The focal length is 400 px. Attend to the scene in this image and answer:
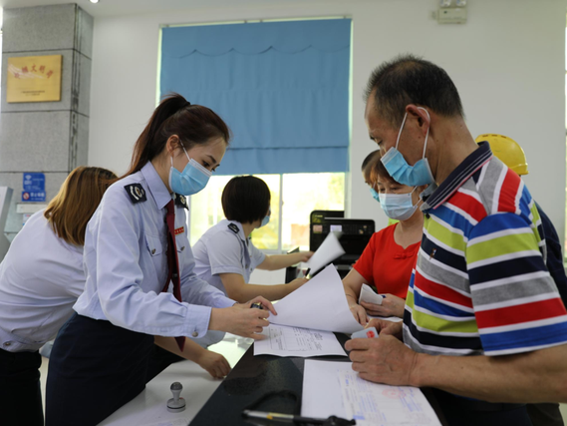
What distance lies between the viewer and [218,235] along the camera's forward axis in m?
2.10

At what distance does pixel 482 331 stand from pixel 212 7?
15.4 ft

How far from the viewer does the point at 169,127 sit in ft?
4.36

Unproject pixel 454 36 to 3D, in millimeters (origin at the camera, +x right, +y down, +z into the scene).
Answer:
(1749, -1800, 4075)

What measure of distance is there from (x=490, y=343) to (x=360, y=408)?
23 centimetres

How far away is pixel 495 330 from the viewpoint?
24.7 inches

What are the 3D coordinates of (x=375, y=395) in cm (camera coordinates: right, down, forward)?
(16, 32, 70)

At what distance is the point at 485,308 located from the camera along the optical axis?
642mm

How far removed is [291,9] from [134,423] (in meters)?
4.37

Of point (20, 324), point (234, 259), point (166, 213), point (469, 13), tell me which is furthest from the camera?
point (469, 13)

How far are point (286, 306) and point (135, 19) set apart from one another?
466 centimetres

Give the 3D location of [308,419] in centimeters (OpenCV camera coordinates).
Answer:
(4, 30, 59)

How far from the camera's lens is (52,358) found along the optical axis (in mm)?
1159

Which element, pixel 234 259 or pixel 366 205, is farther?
pixel 366 205

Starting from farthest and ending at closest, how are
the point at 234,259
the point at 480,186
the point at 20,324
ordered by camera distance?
the point at 234,259
the point at 20,324
the point at 480,186

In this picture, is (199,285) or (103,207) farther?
(199,285)

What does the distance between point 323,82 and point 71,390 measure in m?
3.84

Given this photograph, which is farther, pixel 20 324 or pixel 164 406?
pixel 20 324

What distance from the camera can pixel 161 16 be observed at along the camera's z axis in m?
4.61

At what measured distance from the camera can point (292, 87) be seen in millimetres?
4339

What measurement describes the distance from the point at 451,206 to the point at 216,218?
4.07m

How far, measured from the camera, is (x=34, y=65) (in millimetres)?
4507

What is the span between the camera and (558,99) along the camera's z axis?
394 cm
